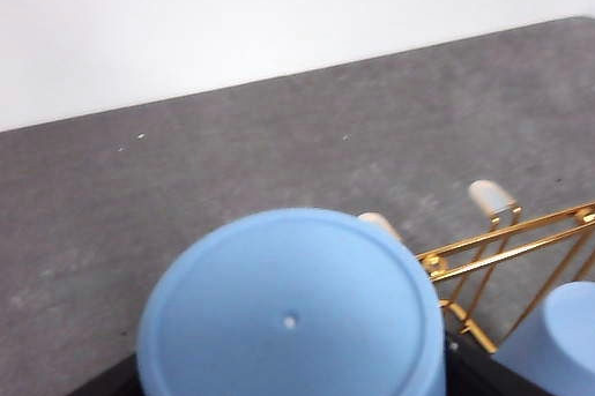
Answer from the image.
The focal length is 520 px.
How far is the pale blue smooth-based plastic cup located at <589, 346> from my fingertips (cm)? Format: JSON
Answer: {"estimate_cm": 17.0}
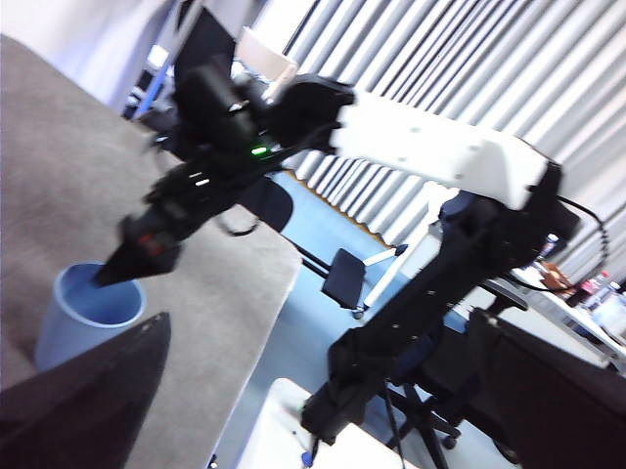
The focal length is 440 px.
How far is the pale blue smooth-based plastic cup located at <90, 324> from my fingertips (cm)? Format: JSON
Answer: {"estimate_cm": 34.9}
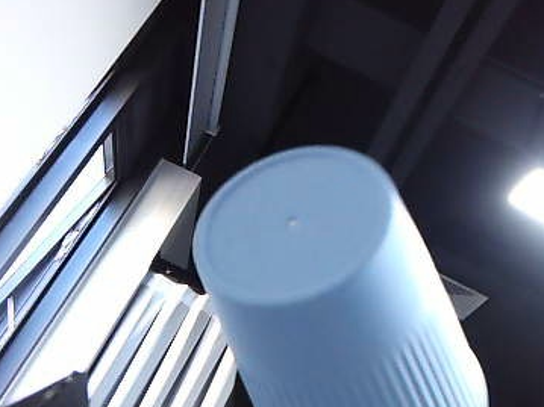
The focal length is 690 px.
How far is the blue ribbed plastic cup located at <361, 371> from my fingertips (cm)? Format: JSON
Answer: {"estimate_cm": 6.8}
